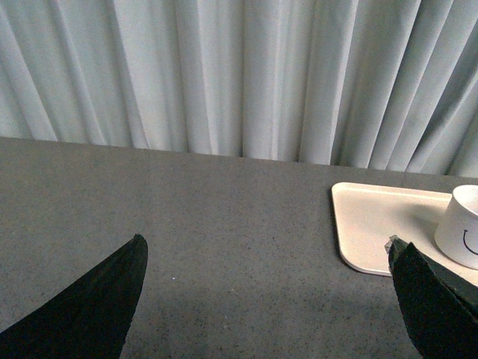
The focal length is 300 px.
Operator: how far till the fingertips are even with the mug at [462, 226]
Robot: Approximately 23.0 centimetres.
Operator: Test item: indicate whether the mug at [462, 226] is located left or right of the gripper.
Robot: Should be right.
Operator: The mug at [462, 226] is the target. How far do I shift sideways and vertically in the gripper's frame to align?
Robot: It's 28.7 centimetres right and 17.4 centimetres down.
